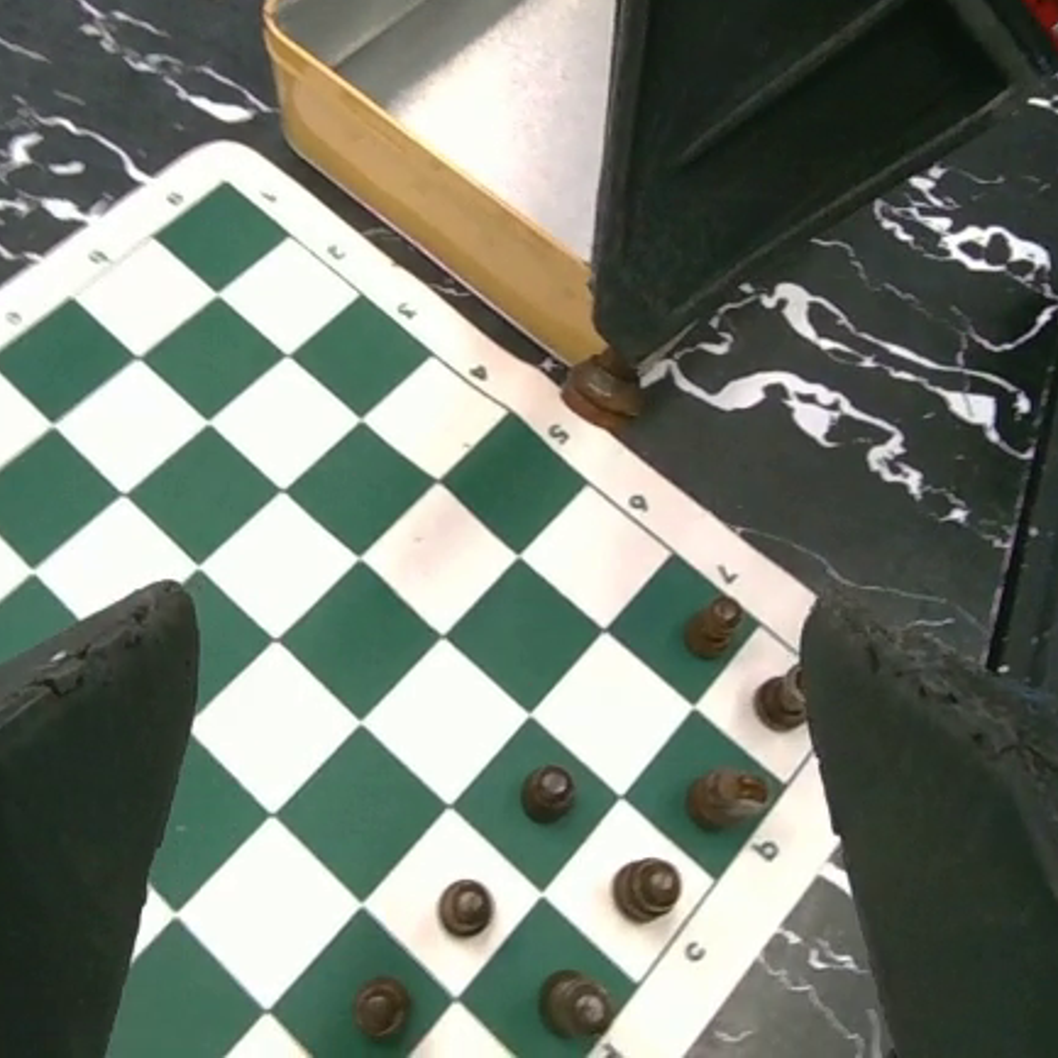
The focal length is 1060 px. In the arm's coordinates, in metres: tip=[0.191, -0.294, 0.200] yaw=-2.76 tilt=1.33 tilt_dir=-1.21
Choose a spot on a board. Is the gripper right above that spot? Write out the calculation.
Board: pixel (211, 411)
Where the gripper would land: (452, 813)
Error right in the picture ≈ -0.087 m
Error up in the picture ≈ 0.131 m
Picture right, in the arm's axes = (cos(yaw), sin(yaw)) = (cos(-2.76), sin(-2.76)) = (-0.928, -0.372)
Picture up, in the arm's axes = (-sin(yaw), cos(yaw)) = (0.372, -0.928)
Move = error right · picture right + error up · picture up = -0.087 · (-0.928, -0.372) + 0.131 · (0.372, -0.928) = (0.129, -0.089) m
Target = tip + move = (0.191, -0.294) + (0.129, -0.089) = (0.320, -0.383) m
Distance to move = √(0.129² + (-0.089)²) = 0.157 m
Lined up (within 0.02 m)? 0.157 ≥ 0.02, so no
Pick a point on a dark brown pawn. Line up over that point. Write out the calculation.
Dark brown pawn: pixel (643, 885)
Where the gripper would land: (452, 813)
Error right in the picture ≈ 0.053 m
Error up in the picture ≈ -0.021 m
Picture right, in the arm's axes = (cos(yaw), sin(yaw)) = (cos(-2.76), sin(-2.76)) = (-0.928, -0.372)
Picture up, in the arm's axes = (-sin(yaw), cos(yaw)) = (0.372, -0.928)
Move = error right · picture right + error up · picture up = 0.053 · (-0.928, -0.372) + (-0.021) · (0.372, -0.928) = (-0.057, 0.000) m
Target = tip + move = (0.191, -0.294) + (-0.057, 0.000) = (0.134, -0.294) m
Distance to move = √((-0.057)² + 0.000²) = 0.057 m
Lined up to begin with (within 0.02 m)? 0.057 ≥ 0.02, so no
